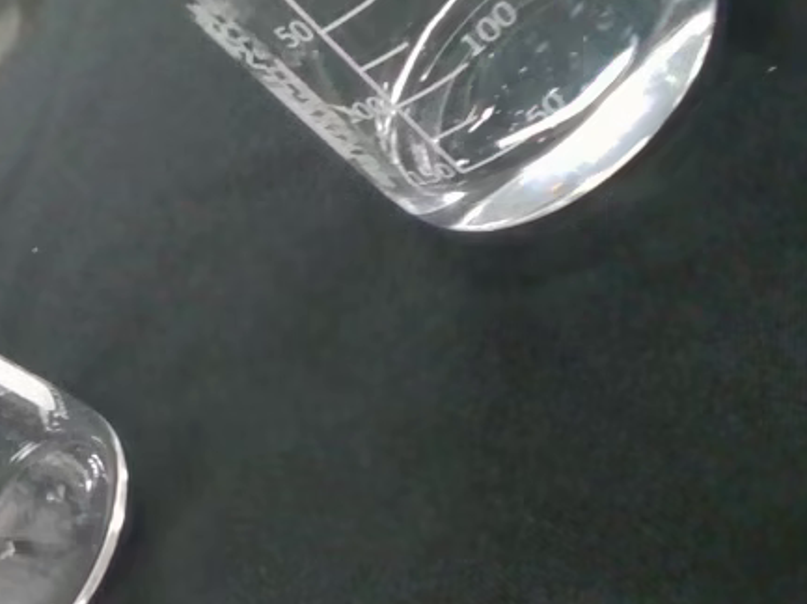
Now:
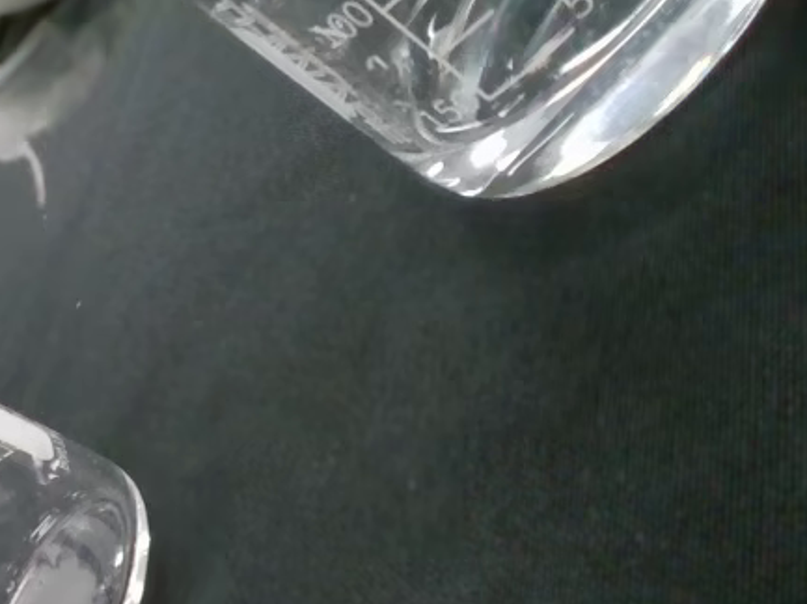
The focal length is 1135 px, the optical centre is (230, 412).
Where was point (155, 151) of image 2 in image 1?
[109, 114]
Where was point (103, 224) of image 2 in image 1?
[56, 174]
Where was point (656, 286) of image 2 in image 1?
[552, 336]
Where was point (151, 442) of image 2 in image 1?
[123, 392]
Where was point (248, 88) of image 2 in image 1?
[205, 76]
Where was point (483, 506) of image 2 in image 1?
[418, 483]
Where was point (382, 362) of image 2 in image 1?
[337, 357]
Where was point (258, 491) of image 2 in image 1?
[228, 448]
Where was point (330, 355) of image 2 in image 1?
[291, 343]
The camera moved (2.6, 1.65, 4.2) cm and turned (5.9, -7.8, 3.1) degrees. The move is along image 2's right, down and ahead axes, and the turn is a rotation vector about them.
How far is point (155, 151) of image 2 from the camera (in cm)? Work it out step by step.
In image 1: (109, 114)
Lens distortion: small
Corrected for the turn = (109, 114) rotated by (-5.9, 7.8, -3.1) degrees = (253, 240)
Parallax in x = 253 - 155 = 98 px
Pixels from centre = 253 - 230 = 23 px
Depth = (focal length × move right - pixels from centre × move ahead) / parallax = (1135 × 2.6 - 23 × 4.2) / 98 = (2951 - 96.6) / 98 = 2854.4 / 98 = 29.1 cm
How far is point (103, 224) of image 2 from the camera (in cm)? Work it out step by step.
In image 1: (56, 174)
Lens distortion: small
Corrected for the turn = (56, 174) rotated by (-5.9, 7.8, -3.1) degrees = (204, 301)
Parallax in x = 204 - 103 = 101 px
Pixels from centre = 204 - 230 = -26 px
Depth = (focal length × move right - pixels from centre × move ahead) / parallax = (1135 × 2.6 - (-26) × 4.2) / 101 = (2951 - (-109.2)) / 101 = 3060.2 / 101 = 30.3 cm
